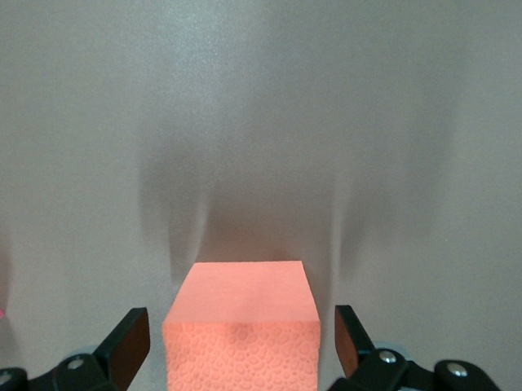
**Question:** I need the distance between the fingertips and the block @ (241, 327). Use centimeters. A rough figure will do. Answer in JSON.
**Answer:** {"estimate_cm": 5}

